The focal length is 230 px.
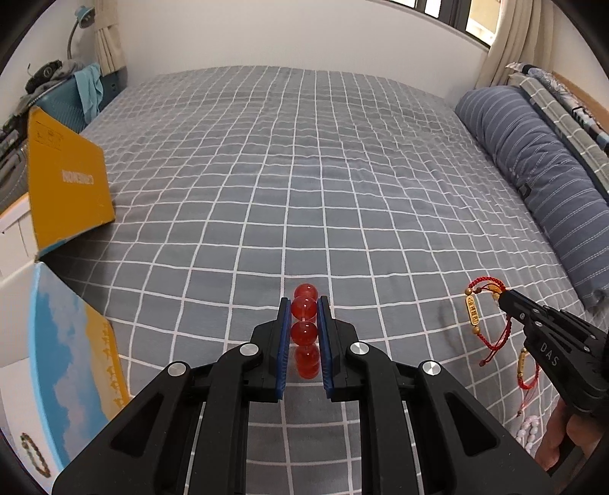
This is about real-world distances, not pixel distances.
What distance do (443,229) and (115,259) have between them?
464 mm

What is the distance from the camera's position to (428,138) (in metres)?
0.554

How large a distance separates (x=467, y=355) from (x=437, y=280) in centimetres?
10.1

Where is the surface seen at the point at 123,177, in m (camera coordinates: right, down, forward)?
(-0.344, -0.139, 0.336)

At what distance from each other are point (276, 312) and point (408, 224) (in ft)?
0.734

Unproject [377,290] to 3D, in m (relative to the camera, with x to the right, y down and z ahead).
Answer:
(0.080, 0.043, 0.238)

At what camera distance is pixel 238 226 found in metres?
0.277

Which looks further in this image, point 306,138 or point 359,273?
point 306,138

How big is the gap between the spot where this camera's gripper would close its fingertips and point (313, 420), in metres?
0.106

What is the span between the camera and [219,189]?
321mm

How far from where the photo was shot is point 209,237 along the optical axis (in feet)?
0.857

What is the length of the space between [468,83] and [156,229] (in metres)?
1.298

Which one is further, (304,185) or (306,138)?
(306,138)

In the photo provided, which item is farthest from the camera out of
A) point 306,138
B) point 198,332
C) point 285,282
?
point 306,138

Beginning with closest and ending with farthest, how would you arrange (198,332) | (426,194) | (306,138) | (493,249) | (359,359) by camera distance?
(359,359)
(198,332)
(493,249)
(426,194)
(306,138)

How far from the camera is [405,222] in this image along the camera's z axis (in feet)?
1.036

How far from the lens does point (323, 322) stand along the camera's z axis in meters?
0.095

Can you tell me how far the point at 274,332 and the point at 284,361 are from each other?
1.4 centimetres

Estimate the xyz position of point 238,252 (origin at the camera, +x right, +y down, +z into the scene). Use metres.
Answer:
(-0.070, 0.002, 0.252)

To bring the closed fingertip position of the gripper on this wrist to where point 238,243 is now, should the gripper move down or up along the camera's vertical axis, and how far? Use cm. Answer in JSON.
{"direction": "up", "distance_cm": 4.2}

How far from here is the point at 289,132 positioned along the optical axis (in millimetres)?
459

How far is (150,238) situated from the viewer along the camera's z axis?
253 mm

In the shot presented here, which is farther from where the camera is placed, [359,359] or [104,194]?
[104,194]

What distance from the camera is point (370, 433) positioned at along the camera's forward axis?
42 mm

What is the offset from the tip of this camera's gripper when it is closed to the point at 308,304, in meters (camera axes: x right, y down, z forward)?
(0.003, -0.007, -0.014)

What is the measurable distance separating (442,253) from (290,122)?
433 millimetres

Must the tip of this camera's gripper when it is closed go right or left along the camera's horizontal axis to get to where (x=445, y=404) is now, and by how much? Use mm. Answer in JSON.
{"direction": "right", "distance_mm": 40}
